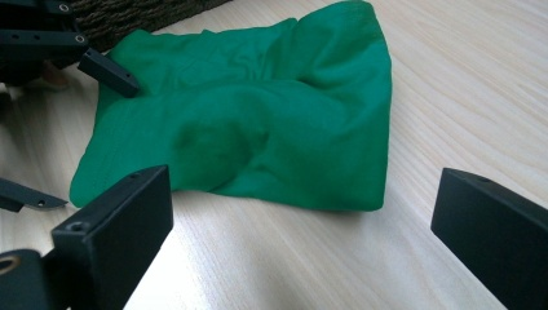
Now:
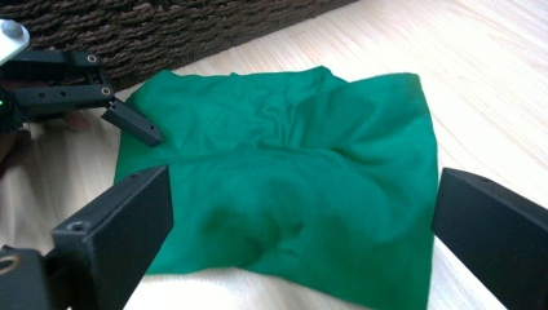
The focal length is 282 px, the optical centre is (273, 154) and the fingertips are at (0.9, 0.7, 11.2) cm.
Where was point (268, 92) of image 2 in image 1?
[239, 45]
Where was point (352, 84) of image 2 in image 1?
[310, 15]
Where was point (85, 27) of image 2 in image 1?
out of view
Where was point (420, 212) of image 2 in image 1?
[374, 109]
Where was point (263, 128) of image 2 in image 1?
[234, 73]
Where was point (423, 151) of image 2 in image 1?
[378, 67]
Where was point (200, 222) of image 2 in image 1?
[173, 139]
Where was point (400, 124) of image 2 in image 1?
[357, 49]
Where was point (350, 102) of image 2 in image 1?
[310, 32]
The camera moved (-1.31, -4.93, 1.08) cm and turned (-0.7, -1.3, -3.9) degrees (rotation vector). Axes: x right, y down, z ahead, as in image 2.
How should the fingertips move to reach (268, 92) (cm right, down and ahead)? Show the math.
In image 1: (239, 45)
Lens distortion: small
Without the rotation = (239, 45) rotated by (0.7, 1.3, 3.9) degrees = (253, 39)
Disparity in y = 39 − 92 = -53 px
Pixels from centre = 39 − 154 = -115 px
Depth = (focal length × move down − pixels from centre × move ahead) ÷ disparity = (282 × (-4.93) − (-115) × 1.08) ÷ (-53) = (-1390.26 − (-124.2)) ÷ (-53) = -1266.06 ÷ (-53) = 23.9 cm
Right of the camera = (x − centre x) × depth ÷ focal length = (268 − 273) × 23.9 ÷ 282 = -0.4 cm
Down from the camera = (y − centre y) × depth ÷ focal length = (92 − 154) × 23.9 ÷ 282 = -5.3 cm
Offset = (right, down, depth) − fingertips = (-0.4, -5.3, 23.9) − (0.9, 0.7, 11.2) = (-1.3, -6.0, 12.7) cm
Would closing now pinch that exact spot? no
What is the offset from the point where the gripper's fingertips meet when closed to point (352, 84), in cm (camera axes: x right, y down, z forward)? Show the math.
In image 1: (310, 15)
Lens distortion: small
Without the rotation = (310, 15) rotated by (0.7, 1.3, 3.9) degrees = (326, 13)
Disparity in y = 13 − 84 = -71 px
Pixels from centre = 13 − 154 = -141 px
Depth = (focal length × move down − pixels from centre × move ahead) ÷ disparity = (282 × (-4.93) − (-141) × 1.08) ÷ (-71) = (-1390.26 − (-152.28)) ÷ (-71) = -1237.98 ÷ (-71) = 17.4 cm
Right of the camera = (x − centre x) × depth ÷ focal length = (352 − 273) × 17.4 ÷ 282 = 4.9 cm
Down from the camera = (y − centre y) × depth ÷ focal length = (84 − 154) × 17.4 ÷ 282 = -4.3 cm
Offset = (right, down, depth) − fingertips = (4.9, -4.3, 17.4) − (0.9, 0.7, 11.2) = (4.0, -5.0, 6.2) cm
Would closing now pinch that exact spot? no
